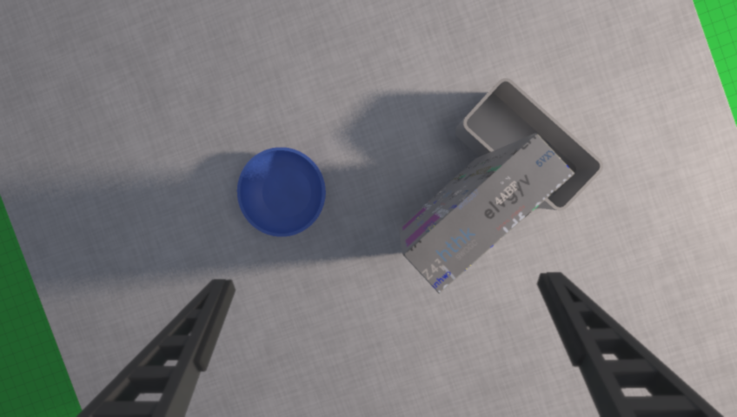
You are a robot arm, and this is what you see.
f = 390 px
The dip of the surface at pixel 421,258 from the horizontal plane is 0°.
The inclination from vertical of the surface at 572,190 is 1°.
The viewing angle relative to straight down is 4°.
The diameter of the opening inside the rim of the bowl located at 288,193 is 9.3 cm.
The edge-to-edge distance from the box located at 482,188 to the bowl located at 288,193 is 8.8 cm.
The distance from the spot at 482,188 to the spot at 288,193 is 26.4 cm.
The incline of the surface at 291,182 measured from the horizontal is 0°.
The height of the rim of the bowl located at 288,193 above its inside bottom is 2.3 cm.
